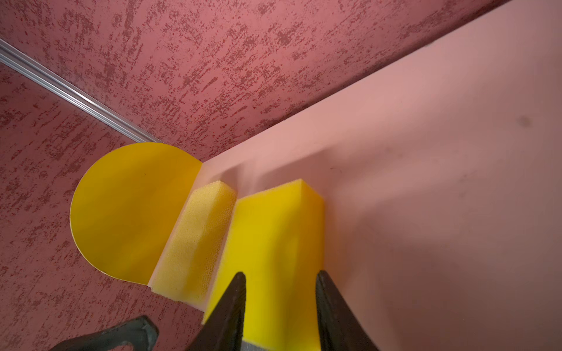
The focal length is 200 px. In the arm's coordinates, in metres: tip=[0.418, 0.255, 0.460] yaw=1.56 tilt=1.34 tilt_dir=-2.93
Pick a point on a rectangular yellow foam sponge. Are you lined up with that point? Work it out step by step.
Rectangular yellow foam sponge: pixel (274, 247)
Where the gripper would land if lowered straight down: (291, 289)
Error right in the picture: about -0.009 m
Error up in the picture: about 0.022 m
Picture right, in the arm's axes = (cos(yaw), sin(yaw)) = (cos(1.56), sin(1.56)) = (0.011, 1.000)
Picture up, in the arm's axes = (-sin(yaw), cos(yaw)) = (-1.000, 0.011)
Move = error right * picture right + error up * picture up = -0.009 * (0.011, 1.000) + 0.022 * (-1.000, 0.011) = (-0.022, -0.009) m
Target = tip + move = (0.418, 0.255) + (-0.022, -0.009) = (0.396, 0.246) m
Distance to move = sqrt((-0.022)^2 + (-0.009)^2) = 0.024 m
Lined up (within 0.02 m)? 0.024 >= 0.02, so no
